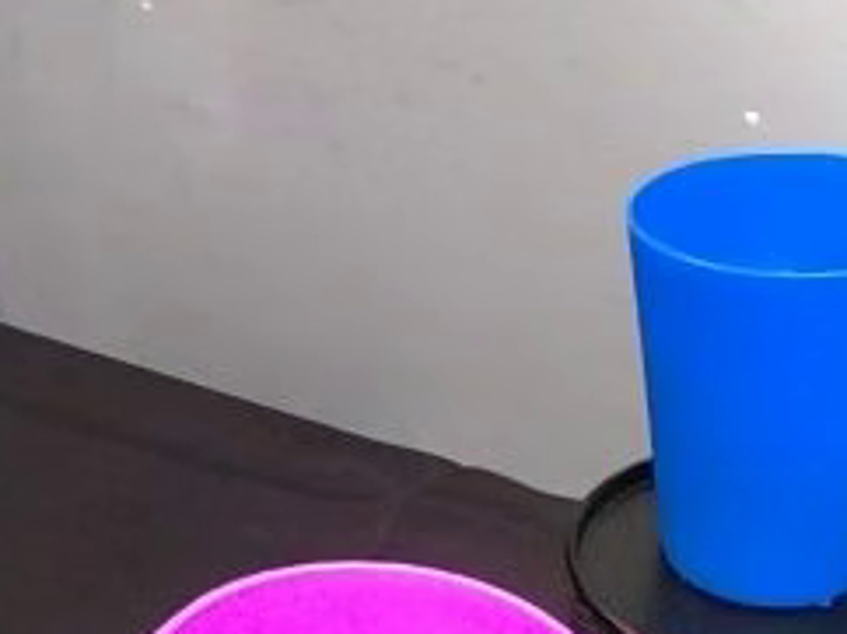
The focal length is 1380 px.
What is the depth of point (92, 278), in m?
1.071
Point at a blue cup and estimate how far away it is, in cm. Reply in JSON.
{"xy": [736, 292], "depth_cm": 25.3}
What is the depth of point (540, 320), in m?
0.833
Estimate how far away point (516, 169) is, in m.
0.795
